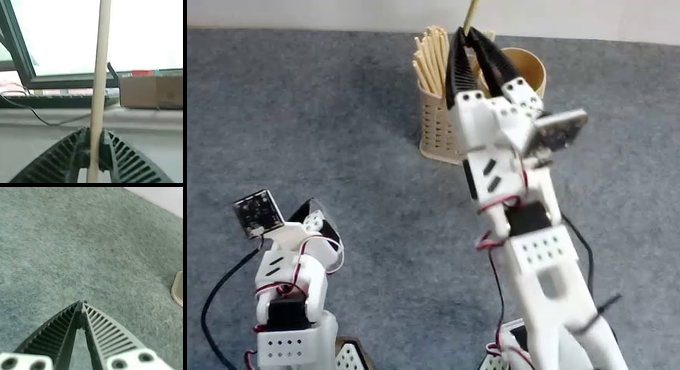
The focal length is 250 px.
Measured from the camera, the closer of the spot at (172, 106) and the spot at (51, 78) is the spot at (172, 106).
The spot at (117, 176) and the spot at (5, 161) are 519 mm apart.
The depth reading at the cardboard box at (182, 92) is 365 mm.
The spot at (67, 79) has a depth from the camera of 915 mm.
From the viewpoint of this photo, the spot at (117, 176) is 94 mm away.
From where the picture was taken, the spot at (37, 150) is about 523 mm away.
